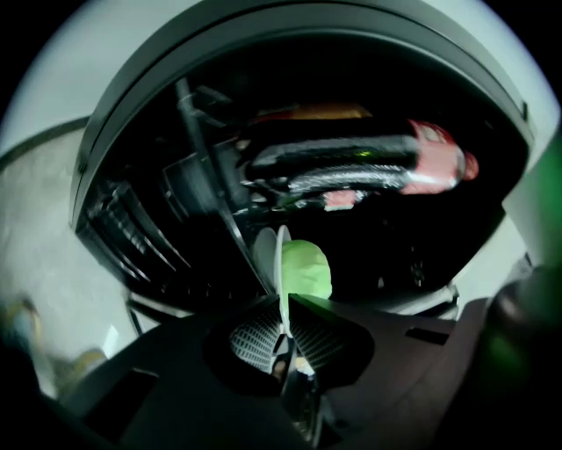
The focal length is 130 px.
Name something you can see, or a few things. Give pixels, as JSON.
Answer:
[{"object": "fridge", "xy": [101, 119]}, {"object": "plate", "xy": [279, 260]}]

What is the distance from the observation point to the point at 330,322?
0.053 meters

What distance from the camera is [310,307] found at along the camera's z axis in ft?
0.235
